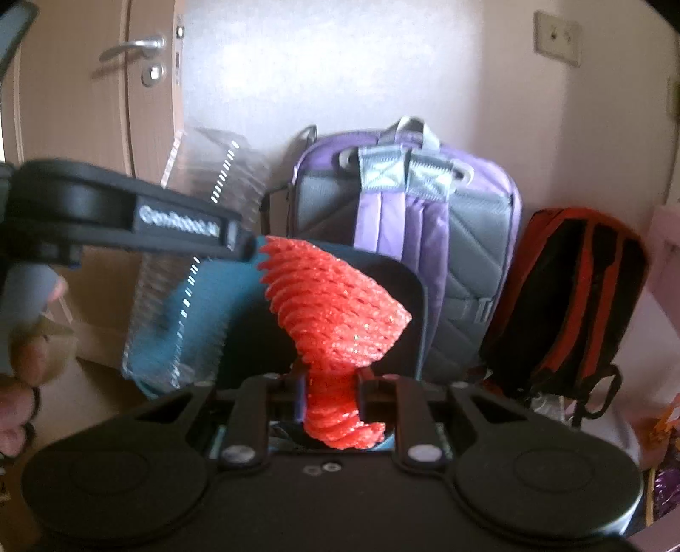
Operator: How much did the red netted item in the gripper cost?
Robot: Can't tell from the photo.
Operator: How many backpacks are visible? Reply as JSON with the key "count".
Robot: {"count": 2}
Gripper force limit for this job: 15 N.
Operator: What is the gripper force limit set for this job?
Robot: 15 N
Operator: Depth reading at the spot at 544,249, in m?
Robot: 0.409m
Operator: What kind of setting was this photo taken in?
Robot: Indoors, in a room with a door.
